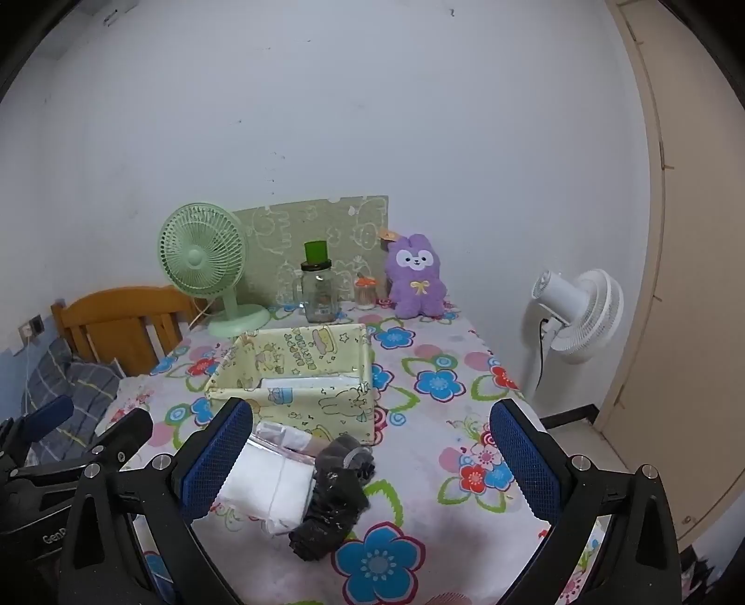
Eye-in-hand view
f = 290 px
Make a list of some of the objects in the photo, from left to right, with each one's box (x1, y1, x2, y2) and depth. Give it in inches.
- green electric fan: [158, 202, 270, 338]; 19.7 in
- yellow storage box: [205, 324, 374, 444]; 17.5 in
- white tissue pack: [218, 437, 314, 534]; 9.0 in
- green patterned board: [235, 196, 388, 306]; 28.6 in
- glass jar: [293, 260, 339, 323]; 25.5 in
- small orange-lidded jar: [354, 276, 377, 310]; 27.7 in
- purple plush toy: [385, 234, 447, 319]; 26.2 in
- white electric fan: [532, 269, 623, 367]; 24.2 in

